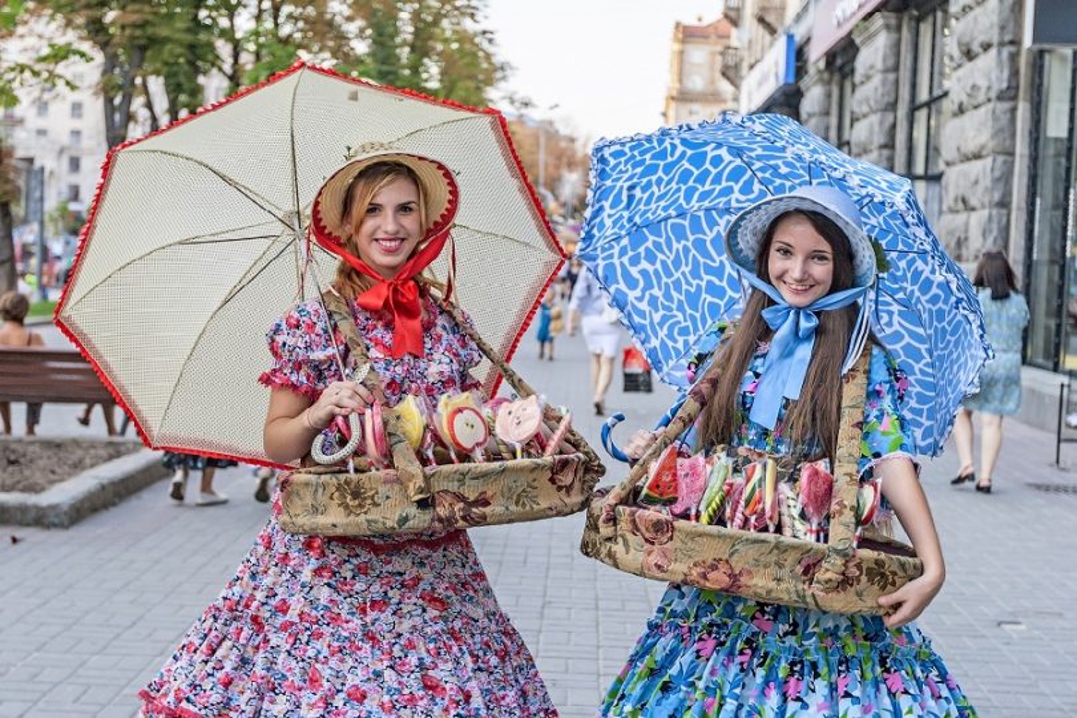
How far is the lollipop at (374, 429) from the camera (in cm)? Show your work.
Edge pixels: (372, 403), (379, 465)
Real span ≈ 13.3 cm
Span in the image = √((379 - 372)² + (465 - 403)²) = 62 px
Focal length ≈ 1420 px
Depth = focal length · real span / span in the image = 1420 · 13.3 / 62 = 304.6 cm
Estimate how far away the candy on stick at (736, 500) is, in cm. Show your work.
Edge pixels: (733, 479), (735, 529)
Real span ≈ 10.5 cm
Span in the image = √((735 - 733)² + (529 - 479)²) = 50 px
Depth = focal length · real span / span in the image = 1420 · 10.5 / 50 = 298.2 cm
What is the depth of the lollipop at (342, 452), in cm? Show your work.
Edge pixels: (311, 459), (361, 427)
Real span ≈ 12.9 cm
Span in the image = √((361 - 311)² + (459 - 427)²) = 59 px
Depth = focal length · real span / span in the image = 1420 · 12.9 / 59 = 310.5 cm
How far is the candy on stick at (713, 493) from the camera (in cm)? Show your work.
Edge pixels: (725, 453), (704, 524)
Real span ≈ 15.4 cm
Span in the image = √((725 - 704)² + (524 - 453)²) = 74 px
Depth = focal length · real span / span in the image = 1420 · 15.4 / 74 = 295.5 cm
